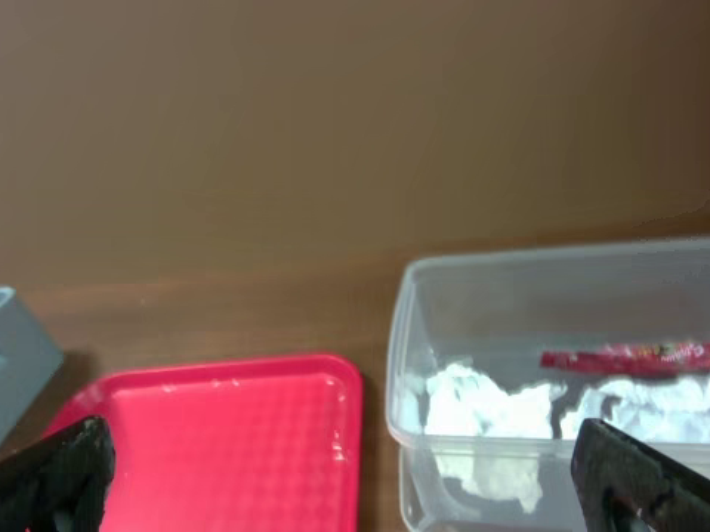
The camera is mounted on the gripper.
**How far forward of the tool tip is the red wrapper seen at (664, 359), along the tool axis? Round it.**
23 cm.

**How far left/right must the TCP travel to sit in line with the red wrapper seen at (664, 359)? Round it.**
24 cm right.

